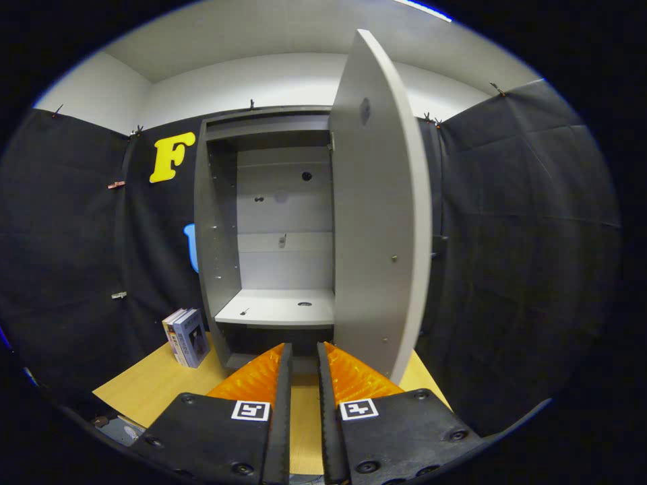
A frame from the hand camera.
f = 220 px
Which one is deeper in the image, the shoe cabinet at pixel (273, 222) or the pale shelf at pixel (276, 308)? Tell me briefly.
It's the shoe cabinet.
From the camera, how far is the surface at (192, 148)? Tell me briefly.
The camera is 36.0 inches from the surface at (192, 148).
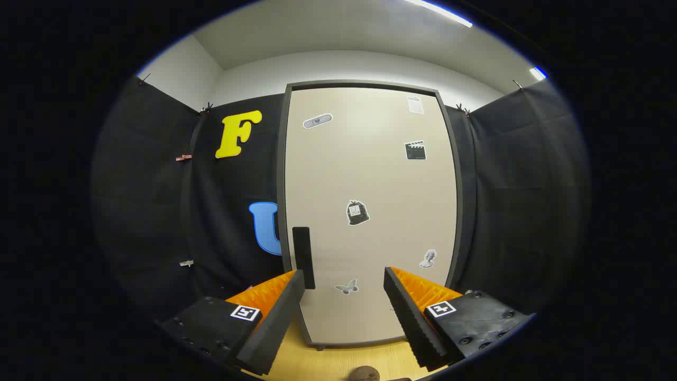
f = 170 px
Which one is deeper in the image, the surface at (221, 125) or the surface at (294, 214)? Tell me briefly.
It's the surface at (221, 125).
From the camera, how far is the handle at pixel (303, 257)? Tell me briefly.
The camera is 11.7 inches from the handle at pixel (303, 257).
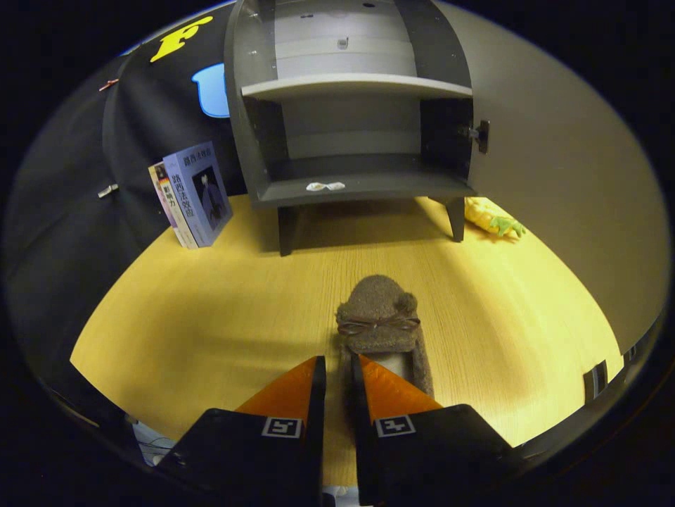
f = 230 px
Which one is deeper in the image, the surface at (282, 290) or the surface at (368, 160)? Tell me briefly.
It's the surface at (368, 160).
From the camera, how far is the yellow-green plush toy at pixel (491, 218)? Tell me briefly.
The camera is 14.7 inches from the yellow-green plush toy at pixel (491, 218).
